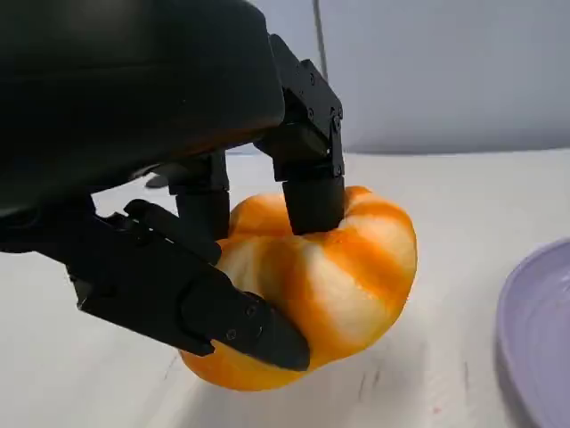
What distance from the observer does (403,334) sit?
0.700 feet

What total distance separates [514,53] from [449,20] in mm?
69

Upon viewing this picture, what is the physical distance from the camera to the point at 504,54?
1.063ft

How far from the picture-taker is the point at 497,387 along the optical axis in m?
0.177

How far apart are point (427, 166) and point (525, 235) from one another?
0.130m

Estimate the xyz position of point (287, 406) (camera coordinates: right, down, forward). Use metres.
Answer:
(-0.001, 0.104, 0.189)

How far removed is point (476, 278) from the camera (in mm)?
241

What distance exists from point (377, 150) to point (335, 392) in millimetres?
293

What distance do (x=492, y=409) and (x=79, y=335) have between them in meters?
0.272

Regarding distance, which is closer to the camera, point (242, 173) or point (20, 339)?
point (20, 339)

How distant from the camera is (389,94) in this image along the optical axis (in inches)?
14.61

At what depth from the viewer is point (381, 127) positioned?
39.5cm

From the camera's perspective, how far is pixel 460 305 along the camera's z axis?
0.225 m

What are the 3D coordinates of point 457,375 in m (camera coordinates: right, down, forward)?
(0.089, 0.086, 0.185)

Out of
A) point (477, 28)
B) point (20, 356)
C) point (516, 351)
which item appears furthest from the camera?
point (477, 28)

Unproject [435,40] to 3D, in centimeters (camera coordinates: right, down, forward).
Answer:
(13.8, -16.7, 33.0)

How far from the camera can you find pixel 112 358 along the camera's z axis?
23.7 centimetres

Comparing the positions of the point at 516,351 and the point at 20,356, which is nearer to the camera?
the point at 516,351

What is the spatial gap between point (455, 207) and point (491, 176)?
0.208 feet

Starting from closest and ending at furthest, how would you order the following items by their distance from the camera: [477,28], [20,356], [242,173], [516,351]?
[516,351] → [20,356] → [477,28] → [242,173]

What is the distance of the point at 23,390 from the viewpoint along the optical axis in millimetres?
226

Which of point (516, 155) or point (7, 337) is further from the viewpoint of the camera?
point (516, 155)

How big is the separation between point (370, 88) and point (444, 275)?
0.717 ft
